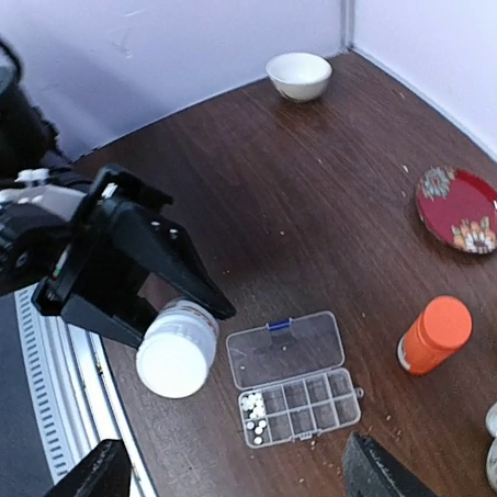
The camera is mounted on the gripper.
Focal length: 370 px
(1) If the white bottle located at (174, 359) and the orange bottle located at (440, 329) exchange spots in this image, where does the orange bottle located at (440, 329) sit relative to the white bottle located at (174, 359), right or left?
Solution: Left
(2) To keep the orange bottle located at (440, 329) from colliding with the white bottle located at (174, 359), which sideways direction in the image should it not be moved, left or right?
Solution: Left
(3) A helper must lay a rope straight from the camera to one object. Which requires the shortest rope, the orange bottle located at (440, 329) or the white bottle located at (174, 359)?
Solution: The white bottle
